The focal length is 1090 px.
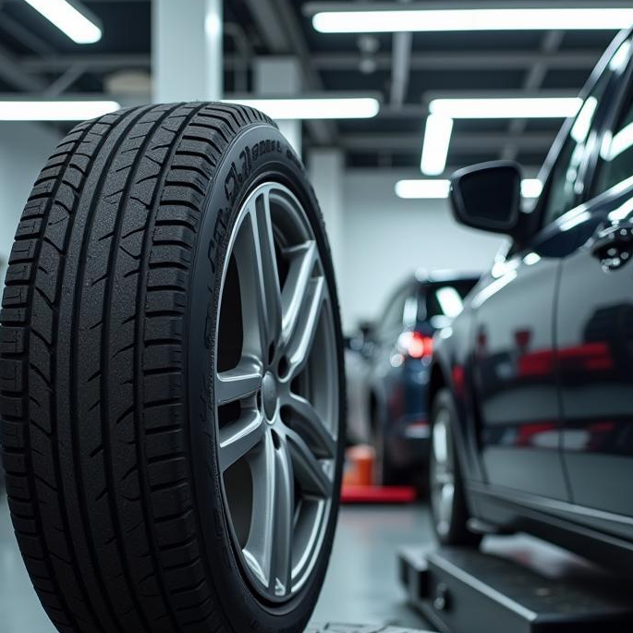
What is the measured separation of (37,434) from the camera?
144cm

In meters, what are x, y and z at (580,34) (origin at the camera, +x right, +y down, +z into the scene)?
(3.23, -3.44, 13.49)

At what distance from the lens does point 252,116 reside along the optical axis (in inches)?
69.6

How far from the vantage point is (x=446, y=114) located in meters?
11.6

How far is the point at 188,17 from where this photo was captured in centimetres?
885

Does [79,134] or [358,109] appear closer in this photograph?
[79,134]

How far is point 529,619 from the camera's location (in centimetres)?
220

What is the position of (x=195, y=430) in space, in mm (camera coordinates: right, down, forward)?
(-156, 147, 1409)

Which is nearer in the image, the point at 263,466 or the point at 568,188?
the point at 263,466

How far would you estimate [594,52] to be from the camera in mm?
14226

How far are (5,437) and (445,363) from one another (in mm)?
2418

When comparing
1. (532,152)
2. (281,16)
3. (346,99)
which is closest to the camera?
(346,99)

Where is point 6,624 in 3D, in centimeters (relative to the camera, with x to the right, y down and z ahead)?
(-100, 100, 351)

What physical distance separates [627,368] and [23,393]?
1.14 metres

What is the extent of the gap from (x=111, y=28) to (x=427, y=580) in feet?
37.7

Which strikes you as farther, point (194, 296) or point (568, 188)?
point (568, 188)

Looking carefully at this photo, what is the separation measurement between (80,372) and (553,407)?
4.58ft

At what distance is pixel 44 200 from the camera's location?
5.09 ft

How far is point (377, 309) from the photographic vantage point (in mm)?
19564

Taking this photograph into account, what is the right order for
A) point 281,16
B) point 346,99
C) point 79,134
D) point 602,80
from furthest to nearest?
1. point 281,16
2. point 346,99
3. point 602,80
4. point 79,134

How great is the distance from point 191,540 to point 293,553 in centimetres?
58

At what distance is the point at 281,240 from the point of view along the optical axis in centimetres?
205

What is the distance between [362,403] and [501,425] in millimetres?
5573
